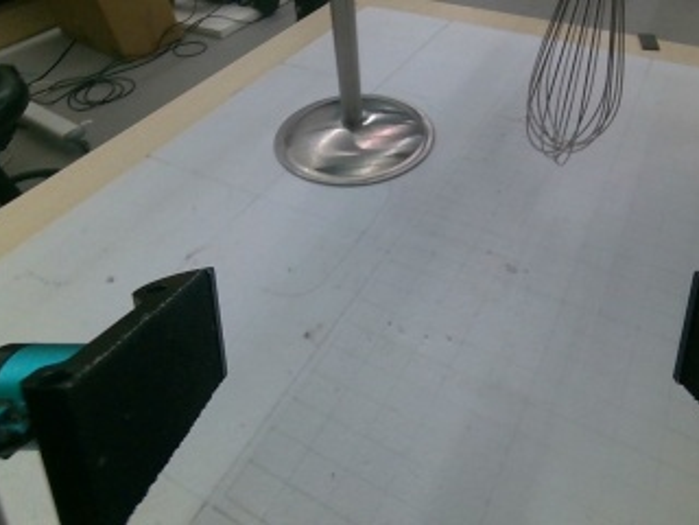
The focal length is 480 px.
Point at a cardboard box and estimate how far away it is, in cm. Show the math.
Position in the image: (123, 27)
Edge pixels: (62, 28), (173, 28)
Size in the image = 173 - 62 = 111 px
True size: about 46.7 cm
Depth = focal length * true size / size in the image = 480 * 46.7 / 111 = 201.9 cm
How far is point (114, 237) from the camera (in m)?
0.366
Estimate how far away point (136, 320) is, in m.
0.067
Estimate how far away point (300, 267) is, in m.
0.341
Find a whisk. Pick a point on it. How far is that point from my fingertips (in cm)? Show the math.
Where the fingertips would meet: pixel (442, 293), depth: about 11.4 cm
Whisk: pixel (577, 77), depth: about 52.0 cm
Ahead = object depth - fingertip depth = 52.0 - 11.4 = 40.6 cm
Right of the fingertips: about 18.4 cm
Down from the fingertips: about -21.1 cm
Total distance = sqrt(ahead^2 + right^2 + down^2) = sqrt(40.6^2 + 18.4^2 + (-21.1)^2) = 49.3 cm
